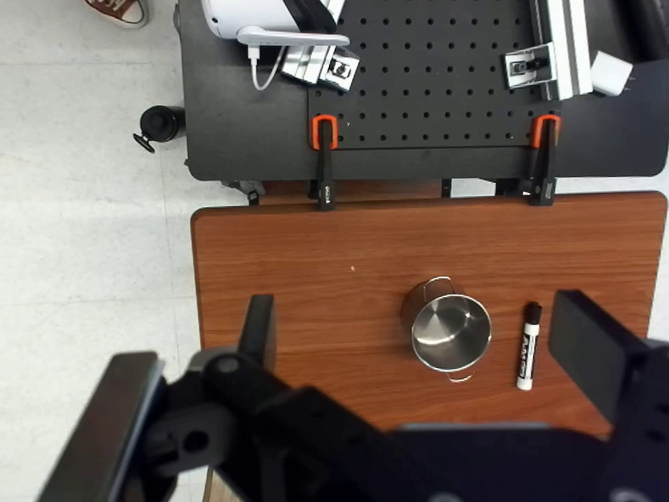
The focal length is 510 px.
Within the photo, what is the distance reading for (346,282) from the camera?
0.655 m

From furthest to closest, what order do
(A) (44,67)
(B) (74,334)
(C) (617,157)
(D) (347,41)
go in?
(B) (74,334) → (A) (44,67) → (C) (617,157) → (D) (347,41)

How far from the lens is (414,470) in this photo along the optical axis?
2.95 inches

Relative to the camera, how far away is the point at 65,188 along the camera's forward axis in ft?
4.308

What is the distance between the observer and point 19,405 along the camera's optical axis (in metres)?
1.451

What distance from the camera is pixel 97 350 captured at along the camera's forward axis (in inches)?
56.59

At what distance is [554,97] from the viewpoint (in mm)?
604

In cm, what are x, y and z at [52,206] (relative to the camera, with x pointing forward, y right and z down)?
(132.1, -73.2, -11.7)

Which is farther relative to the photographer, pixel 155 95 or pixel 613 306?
pixel 155 95

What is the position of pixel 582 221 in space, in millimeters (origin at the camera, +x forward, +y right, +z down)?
(666, 321, -38)

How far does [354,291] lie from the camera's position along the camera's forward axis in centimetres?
66.0

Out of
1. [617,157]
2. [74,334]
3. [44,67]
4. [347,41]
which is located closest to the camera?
[347,41]

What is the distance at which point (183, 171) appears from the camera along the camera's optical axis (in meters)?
1.331

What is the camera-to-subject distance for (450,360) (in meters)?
0.641

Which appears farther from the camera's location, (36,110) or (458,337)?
(36,110)

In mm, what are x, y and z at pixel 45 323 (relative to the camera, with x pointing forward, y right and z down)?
(1399, -796, 199)

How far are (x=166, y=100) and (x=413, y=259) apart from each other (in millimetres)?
899

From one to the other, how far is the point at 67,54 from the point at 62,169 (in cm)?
28.1

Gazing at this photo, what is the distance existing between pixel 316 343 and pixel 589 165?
1.376 feet

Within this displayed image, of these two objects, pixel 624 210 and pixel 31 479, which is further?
pixel 31 479

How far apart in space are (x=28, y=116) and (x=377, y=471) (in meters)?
1.453

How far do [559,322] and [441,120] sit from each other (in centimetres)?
49.6

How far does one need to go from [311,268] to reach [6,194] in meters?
1.056
